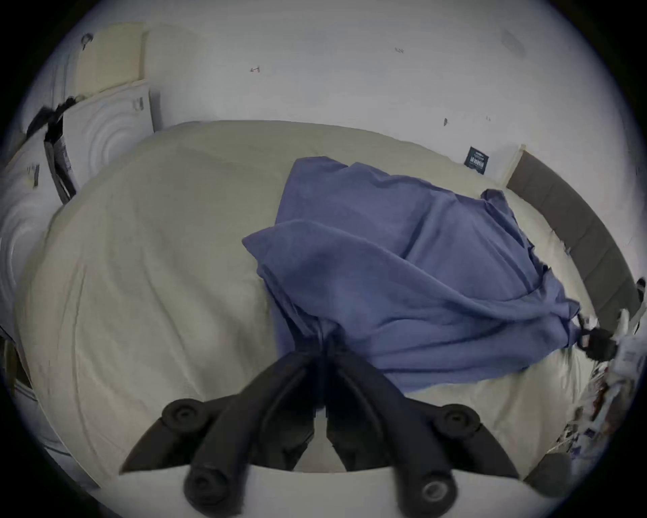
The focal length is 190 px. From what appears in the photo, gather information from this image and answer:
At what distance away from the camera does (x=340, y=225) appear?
0.20m

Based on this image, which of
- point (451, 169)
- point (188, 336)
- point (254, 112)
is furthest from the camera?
point (254, 112)

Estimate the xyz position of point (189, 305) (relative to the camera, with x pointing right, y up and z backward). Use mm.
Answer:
(-107, -36, -126)

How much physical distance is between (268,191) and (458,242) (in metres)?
0.28

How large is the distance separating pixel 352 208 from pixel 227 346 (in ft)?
0.64

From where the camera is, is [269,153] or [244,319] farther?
[269,153]

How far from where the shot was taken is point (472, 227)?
0.27 metres

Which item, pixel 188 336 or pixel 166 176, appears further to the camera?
pixel 166 176

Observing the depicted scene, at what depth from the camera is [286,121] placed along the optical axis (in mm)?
725

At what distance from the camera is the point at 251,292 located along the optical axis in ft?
0.47

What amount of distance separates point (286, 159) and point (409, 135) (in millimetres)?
815

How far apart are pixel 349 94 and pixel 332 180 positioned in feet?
2.53

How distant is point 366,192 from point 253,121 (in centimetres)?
74.9

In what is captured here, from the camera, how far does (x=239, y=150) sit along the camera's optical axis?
1.119ft

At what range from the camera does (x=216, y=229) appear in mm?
181

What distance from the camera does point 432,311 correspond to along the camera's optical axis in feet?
0.56

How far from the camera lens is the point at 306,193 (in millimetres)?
233

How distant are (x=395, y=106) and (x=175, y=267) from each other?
3.402 ft

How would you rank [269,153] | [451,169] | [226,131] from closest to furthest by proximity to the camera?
[269,153]
[226,131]
[451,169]

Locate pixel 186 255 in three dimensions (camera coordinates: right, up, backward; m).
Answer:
(-0.133, 0.004, -0.154)

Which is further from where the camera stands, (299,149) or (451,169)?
(451,169)

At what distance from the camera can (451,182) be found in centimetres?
43.0

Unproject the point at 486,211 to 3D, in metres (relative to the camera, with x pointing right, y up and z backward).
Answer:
(0.359, 0.106, -0.315)
